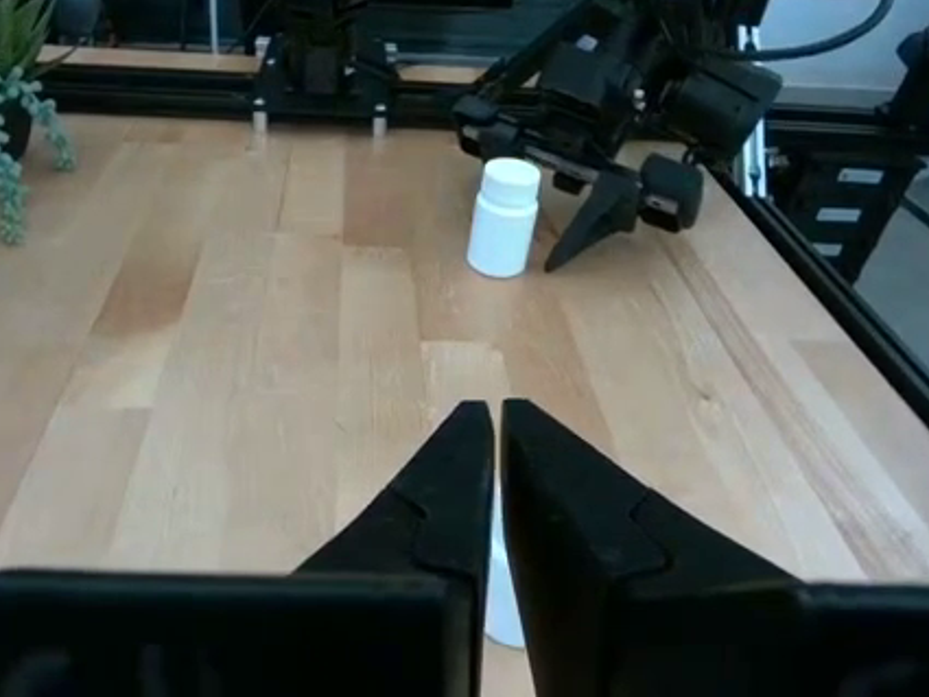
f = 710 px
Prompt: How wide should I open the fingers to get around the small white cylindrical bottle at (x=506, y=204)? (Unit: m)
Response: The small white cylindrical bottle at (x=506, y=204) is approximately 0.038 metres in width.

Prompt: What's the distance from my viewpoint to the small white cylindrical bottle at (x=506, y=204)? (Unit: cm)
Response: The small white cylindrical bottle at (x=506, y=204) has a depth from the camera of 43.7 centimetres.

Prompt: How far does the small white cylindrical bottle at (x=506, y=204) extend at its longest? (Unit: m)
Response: The estimated length of the small white cylindrical bottle at (x=506, y=204) is 0.075 metres.

